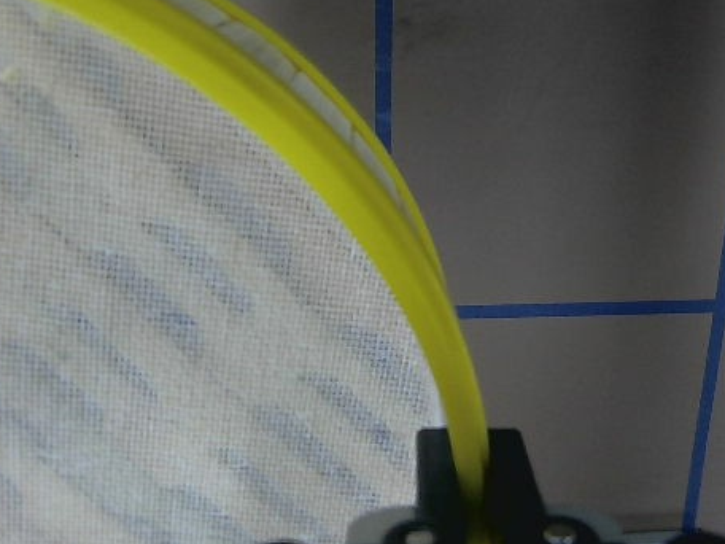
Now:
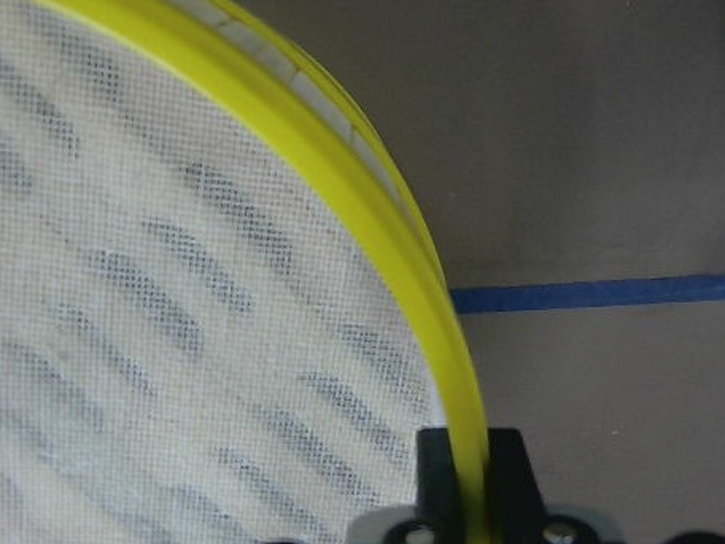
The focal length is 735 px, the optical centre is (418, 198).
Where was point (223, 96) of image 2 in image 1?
moved
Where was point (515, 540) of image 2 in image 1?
on the gripper
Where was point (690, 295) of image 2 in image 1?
out of view
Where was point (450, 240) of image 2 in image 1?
out of view
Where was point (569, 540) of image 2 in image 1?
on the gripper
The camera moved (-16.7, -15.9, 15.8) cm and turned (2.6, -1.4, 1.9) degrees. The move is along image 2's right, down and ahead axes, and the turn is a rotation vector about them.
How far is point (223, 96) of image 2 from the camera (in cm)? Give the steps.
Match in image 1: it moved, so can't triangulate
Depth by eye ≈ 12.5 cm
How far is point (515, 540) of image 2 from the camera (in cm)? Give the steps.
Match in image 1: it moves with the camera, so can't triangulate
Depth by eye ≈ 11.9 cm
